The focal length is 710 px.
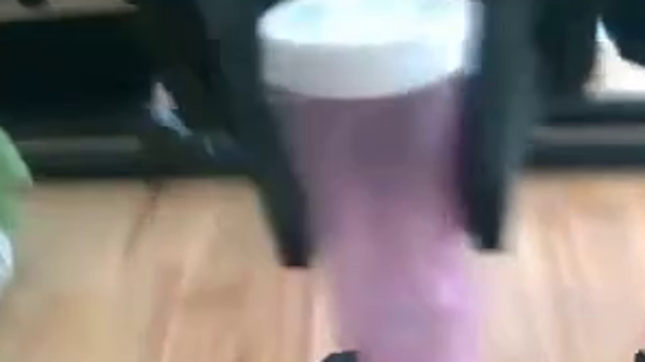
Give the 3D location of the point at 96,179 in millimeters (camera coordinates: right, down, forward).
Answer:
(-164, 1, 563)

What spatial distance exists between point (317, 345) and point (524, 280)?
0.141 m

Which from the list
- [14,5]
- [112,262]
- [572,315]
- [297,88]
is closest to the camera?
[297,88]

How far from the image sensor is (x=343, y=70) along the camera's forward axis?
8.7 cm

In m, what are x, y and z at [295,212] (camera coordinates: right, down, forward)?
(-0.003, 0.005, 0.102)

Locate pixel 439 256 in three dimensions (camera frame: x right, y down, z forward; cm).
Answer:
(1.7, 1.1, 10.1)

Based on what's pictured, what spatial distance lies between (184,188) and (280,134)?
46.2 cm

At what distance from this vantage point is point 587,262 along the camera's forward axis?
0.453 m

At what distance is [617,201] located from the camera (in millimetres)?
495

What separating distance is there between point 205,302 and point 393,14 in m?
0.392

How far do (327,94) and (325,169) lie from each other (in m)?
0.011

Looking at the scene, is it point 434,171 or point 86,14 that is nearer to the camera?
point 434,171

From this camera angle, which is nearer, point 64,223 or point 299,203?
point 299,203

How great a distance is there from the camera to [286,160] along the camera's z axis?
0.324 feet

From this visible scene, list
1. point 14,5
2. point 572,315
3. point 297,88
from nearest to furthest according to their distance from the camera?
point 297,88, point 14,5, point 572,315

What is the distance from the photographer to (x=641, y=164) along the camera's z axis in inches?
20.63

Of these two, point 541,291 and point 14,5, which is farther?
point 541,291

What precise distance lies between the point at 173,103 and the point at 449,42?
0.313 feet

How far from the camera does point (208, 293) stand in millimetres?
466

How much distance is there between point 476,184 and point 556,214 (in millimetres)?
419

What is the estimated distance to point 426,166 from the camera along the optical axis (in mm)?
95

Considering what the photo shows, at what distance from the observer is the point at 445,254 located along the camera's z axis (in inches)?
3.98

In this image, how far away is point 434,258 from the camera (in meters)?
0.101
